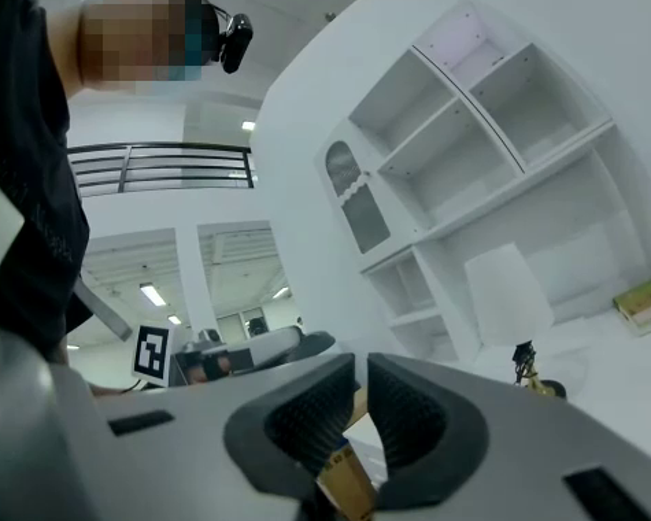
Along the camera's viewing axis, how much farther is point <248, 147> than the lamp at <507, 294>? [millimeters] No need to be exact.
2557 millimetres.
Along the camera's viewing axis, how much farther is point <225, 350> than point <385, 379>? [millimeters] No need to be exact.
116 millimetres.
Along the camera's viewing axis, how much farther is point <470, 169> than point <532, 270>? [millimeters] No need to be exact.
119 millimetres.
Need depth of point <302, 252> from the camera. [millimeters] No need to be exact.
1803 millimetres.
